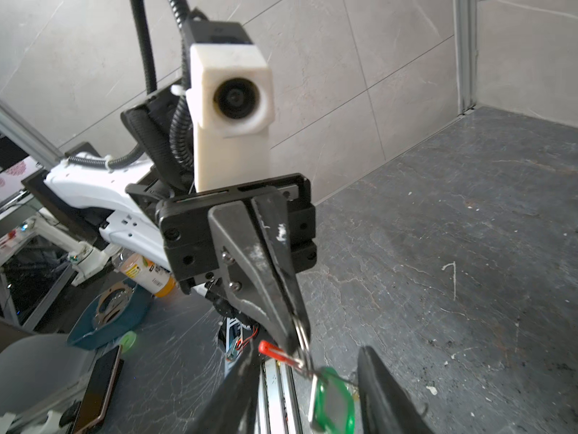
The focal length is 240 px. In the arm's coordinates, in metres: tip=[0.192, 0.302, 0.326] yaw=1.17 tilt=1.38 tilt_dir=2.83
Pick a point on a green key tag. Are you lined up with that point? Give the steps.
Green key tag: pixel (332, 410)
Going straight down, the gripper lands at: (320, 372)
Gap right in the picture ≈ 0.001 m
Gap up in the picture ≈ -0.010 m
Picture right, in the arm's axes = (cos(yaw), sin(yaw)) = (cos(1.17), sin(1.17)) = (0.390, 0.921)
Picture up, in the arm's axes = (-sin(yaw), cos(yaw)) = (-0.921, 0.390)
Move = gap right × picture right + gap up × picture up = 0.001 × (0.390, 0.921) + (-0.010) × (-0.921, 0.390) = (0.010, -0.003) m
Target = tip + move = (0.192, 0.302) + (0.010, -0.003) = (0.202, 0.299) m
Distance to move = √(0.010² + (-0.003)²) = 0.010 m
Lined up (within 0.02 m)? 0.010 < 0.02, so yes
